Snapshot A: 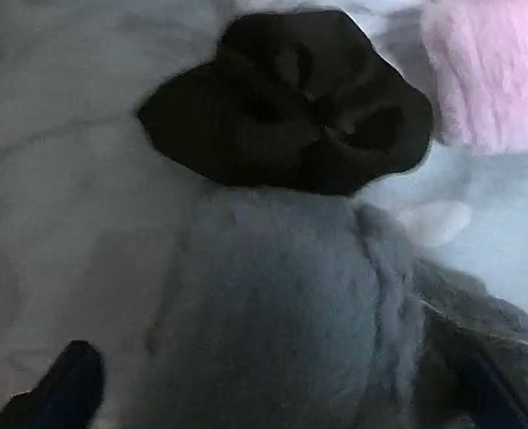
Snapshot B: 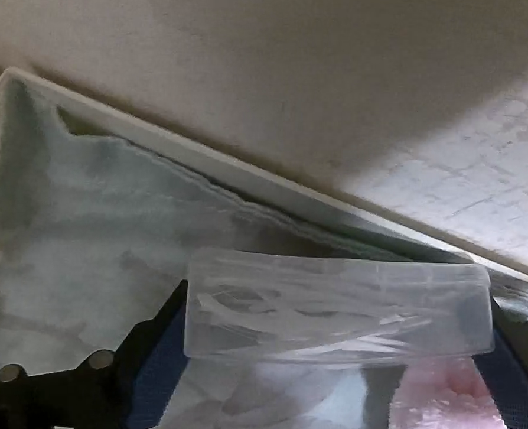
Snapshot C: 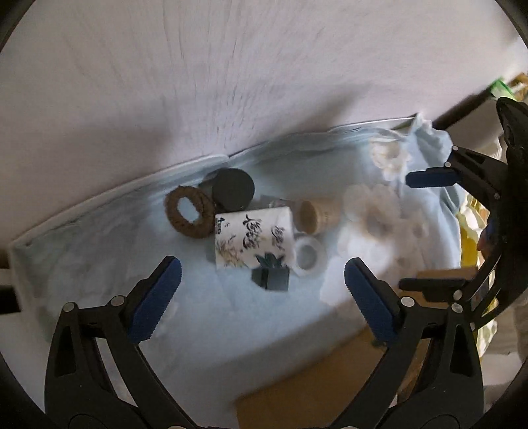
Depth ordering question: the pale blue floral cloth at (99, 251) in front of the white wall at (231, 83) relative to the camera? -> no
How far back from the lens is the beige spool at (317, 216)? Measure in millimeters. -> The depth is 187 millimeters.
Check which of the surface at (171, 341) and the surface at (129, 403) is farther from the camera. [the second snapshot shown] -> Probably the surface at (171, 341).
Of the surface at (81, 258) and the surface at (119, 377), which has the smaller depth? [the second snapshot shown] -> The surface at (119, 377) is in front.
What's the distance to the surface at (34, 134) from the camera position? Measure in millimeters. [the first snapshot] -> The surface at (34, 134) sits about 133 millimeters away.
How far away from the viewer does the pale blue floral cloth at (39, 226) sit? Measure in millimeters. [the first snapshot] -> 131 millimeters, roughly.
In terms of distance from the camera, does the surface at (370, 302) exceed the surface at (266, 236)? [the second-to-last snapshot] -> no
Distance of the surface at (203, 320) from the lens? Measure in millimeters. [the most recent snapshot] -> Approximately 152 millimeters.
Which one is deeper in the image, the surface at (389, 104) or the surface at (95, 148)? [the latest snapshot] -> The surface at (389, 104) is the more distant one.
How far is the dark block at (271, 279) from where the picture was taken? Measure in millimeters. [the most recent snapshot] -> The depth is 168 millimeters.
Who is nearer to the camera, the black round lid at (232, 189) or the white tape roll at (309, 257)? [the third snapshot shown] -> The nearer one is the black round lid.
